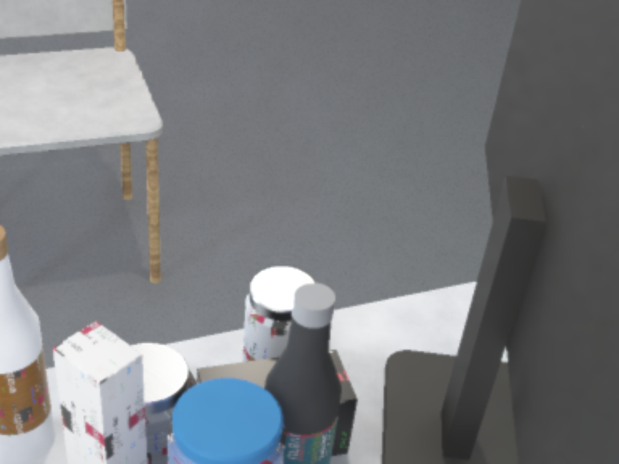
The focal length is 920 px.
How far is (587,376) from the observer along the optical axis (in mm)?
522

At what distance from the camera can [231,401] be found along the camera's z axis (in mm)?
673

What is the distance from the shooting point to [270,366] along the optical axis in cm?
81.3

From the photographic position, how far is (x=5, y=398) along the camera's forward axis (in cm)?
74.2

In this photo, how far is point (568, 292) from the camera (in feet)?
1.929

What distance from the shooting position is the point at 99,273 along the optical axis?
2.404m

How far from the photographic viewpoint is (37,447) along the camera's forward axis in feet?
2.597

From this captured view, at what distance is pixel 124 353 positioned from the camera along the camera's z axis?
0.640 meters

